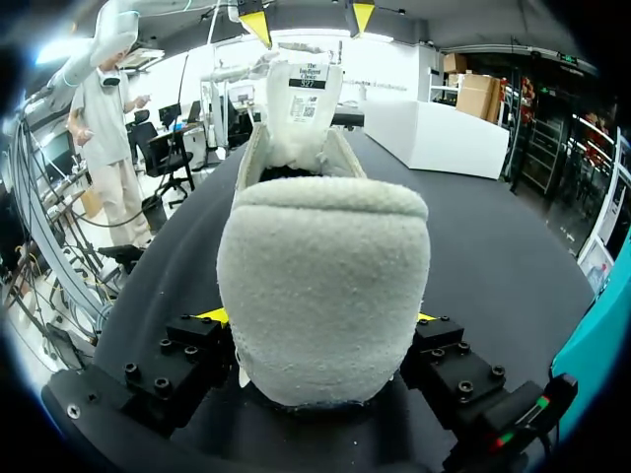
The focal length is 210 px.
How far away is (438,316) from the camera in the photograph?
0.432ft

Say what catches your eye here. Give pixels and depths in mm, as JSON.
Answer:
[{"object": "upright fabric tongue", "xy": [303, 100], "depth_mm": 127}]

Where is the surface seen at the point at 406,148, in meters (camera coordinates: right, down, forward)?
(0.185, -0.173, 0.376)

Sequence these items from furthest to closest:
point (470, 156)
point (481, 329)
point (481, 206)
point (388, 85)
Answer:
1. point (388, 85)
2. point (470, 156)
3. point (481, 206)
4. point (481, 329)

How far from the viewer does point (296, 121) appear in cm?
13.4

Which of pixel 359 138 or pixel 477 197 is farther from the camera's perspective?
pixel 359 138

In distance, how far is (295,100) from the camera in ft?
0.42

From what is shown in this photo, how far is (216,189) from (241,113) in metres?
4.37

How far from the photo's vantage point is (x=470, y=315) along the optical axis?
127mm

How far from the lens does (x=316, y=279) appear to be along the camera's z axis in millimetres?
52

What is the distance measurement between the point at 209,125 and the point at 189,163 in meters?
0.49

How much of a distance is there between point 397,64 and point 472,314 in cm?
480.9

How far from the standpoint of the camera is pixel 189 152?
187.9 cm

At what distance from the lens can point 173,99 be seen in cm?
310.7

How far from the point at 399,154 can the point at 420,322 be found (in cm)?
41.8

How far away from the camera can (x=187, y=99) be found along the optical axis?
326.1 centimetres

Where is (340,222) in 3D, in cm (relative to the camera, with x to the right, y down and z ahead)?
(0.6, -0.3, 5.2)

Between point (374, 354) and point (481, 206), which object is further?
point (481, 206)
